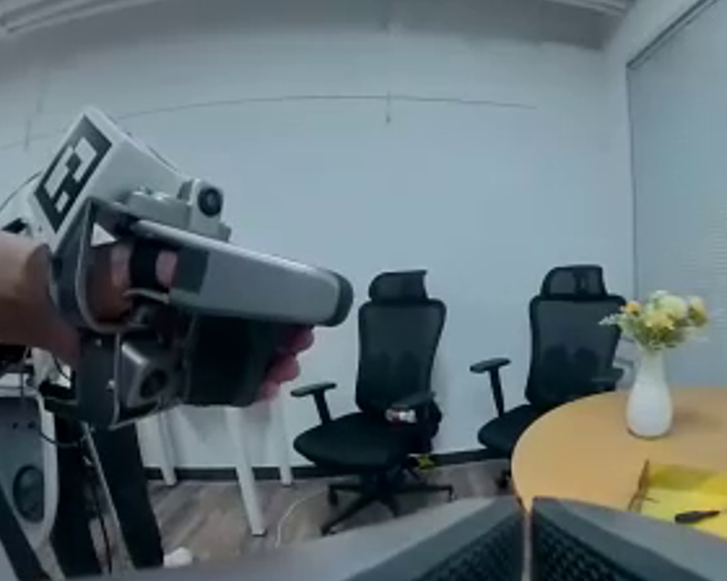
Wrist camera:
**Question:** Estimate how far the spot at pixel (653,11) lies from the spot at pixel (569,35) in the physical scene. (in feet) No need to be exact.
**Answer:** 2 feet

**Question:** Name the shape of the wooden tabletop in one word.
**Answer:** Round

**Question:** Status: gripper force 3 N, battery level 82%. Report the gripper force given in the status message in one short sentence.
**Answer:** The gripper force is 3 N.

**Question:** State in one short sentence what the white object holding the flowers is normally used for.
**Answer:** A vase is normally used to hold and display flowers.

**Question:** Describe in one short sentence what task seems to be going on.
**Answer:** Someone seems to be holding up a hand-held gripper device in an office, perhaps to record a demonstration.

